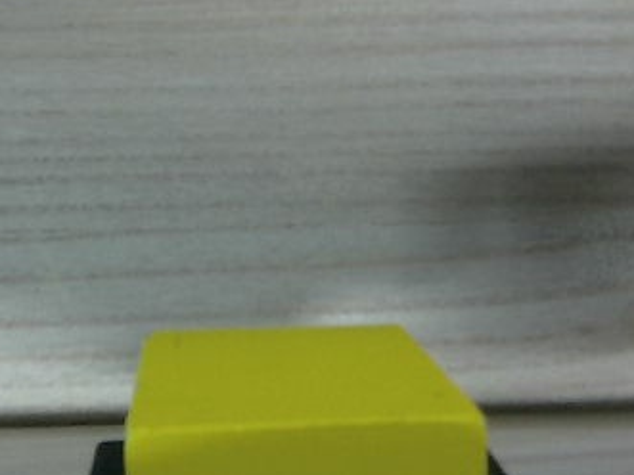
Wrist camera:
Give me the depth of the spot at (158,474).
119mm

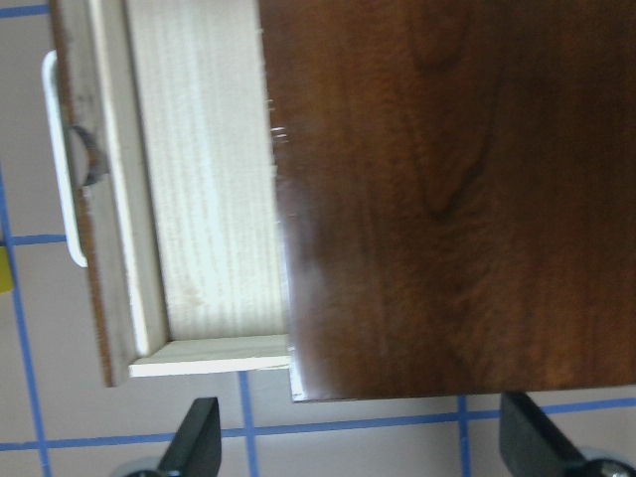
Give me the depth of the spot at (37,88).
489mm

